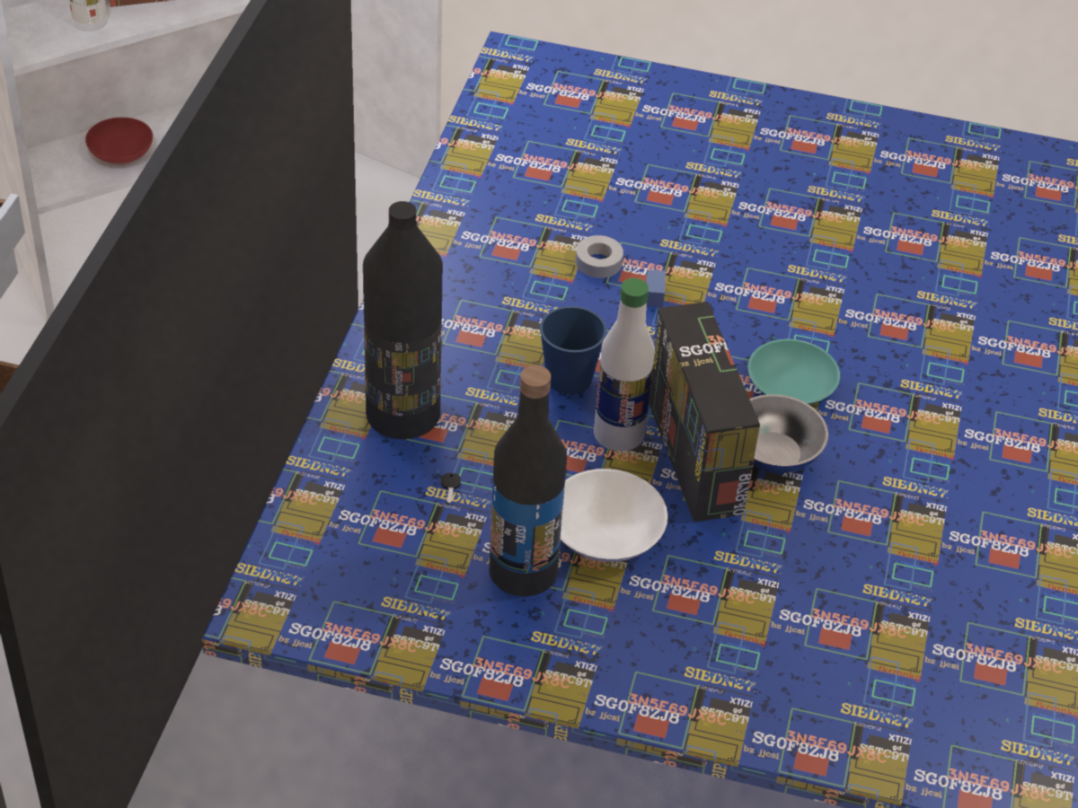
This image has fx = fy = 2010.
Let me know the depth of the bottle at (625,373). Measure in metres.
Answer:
The photo places the bottle at (625,373) at a depth of 2.25 metres.
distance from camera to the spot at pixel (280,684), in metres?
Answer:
From the viewpoint of this photo, the spot at pixel (280,684) is 2.87 metres away.
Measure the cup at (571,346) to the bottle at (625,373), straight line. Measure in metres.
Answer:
From the cup at (571,346) to the bottle at (625,373) it is 0.19 metres.
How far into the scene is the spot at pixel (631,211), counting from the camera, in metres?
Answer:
Measured from the camera, the spot at pixel (631,211) is 2.65 metres away.
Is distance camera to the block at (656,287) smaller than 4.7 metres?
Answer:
yes
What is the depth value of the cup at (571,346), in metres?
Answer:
The z-distance from the camera to the cup at (571,346) is 2.43 metres.
